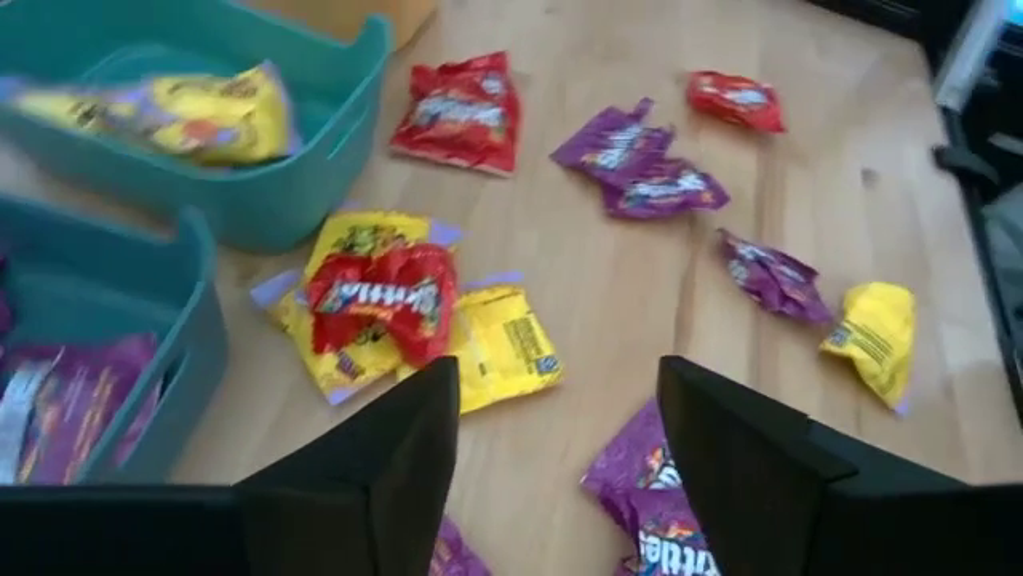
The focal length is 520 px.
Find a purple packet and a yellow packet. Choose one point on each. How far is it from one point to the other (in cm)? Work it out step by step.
Purple packet: at (776, 279), depth ≈ 32.7 cm
Yellow packet: at (871, 336), depth ≈ 30.6 cm
Gap in the image plane ≈ 5.8 cm
Depth gap = 32.7 - 30.6 = 2.1 cm
Distance = sqrt(gap in the image plane^2 + depth gap^2) = sqrt(5.8^2 + 2.1^2) = 6.2 cm
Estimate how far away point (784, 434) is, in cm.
7.1
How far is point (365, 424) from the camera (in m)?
0.07
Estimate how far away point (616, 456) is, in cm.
26.1
